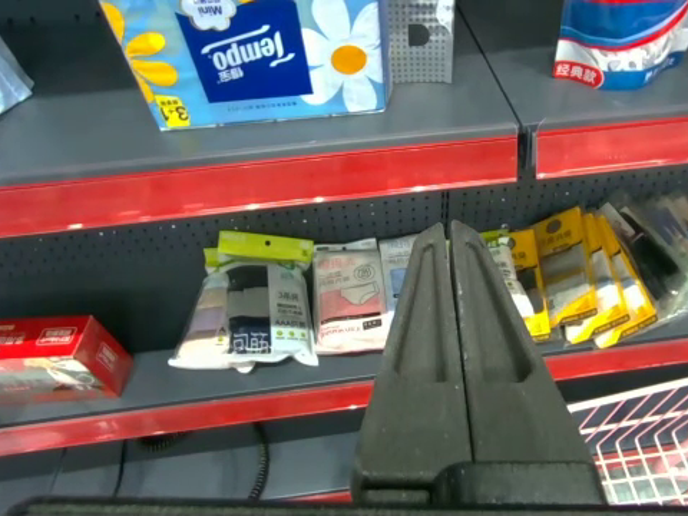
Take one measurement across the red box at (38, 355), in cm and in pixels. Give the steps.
True size ≈ 12.0 cm
Endpoints: (37, 318), (41, 401)
Size in pixels = √((41 − 37)² + (401 − 318)²) = 83 px
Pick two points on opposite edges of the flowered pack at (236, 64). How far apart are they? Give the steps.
True size ≈ 20.5 cm
Endpoints: (129, 64), (387, 64)
Size in pixels = 387 − 129 = 258 px
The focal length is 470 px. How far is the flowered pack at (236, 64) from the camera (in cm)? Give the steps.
Depth = focal length × true size ÷ size in pixels = 470 × 20.5 ÷ 258 = 37.3 cm
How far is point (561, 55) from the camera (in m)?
0.466
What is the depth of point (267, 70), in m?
0.385
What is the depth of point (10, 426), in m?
0.647
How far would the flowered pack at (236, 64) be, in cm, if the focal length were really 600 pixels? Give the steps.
Depth = focal length × true size ÷ size in pixels = 600 × 20.5 ÷ 258 = 47.7 cm
